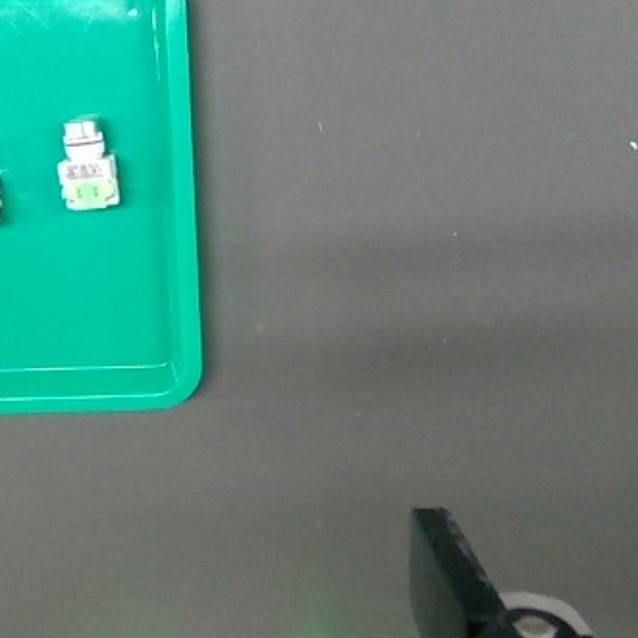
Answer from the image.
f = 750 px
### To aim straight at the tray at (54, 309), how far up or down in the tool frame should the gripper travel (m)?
0.001 up

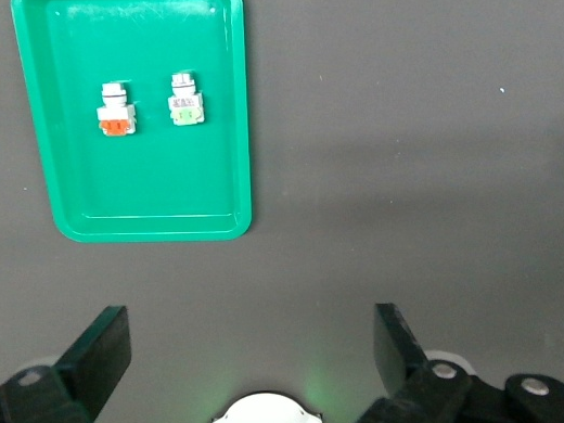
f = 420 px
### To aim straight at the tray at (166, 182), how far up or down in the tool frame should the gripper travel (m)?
0.014 up

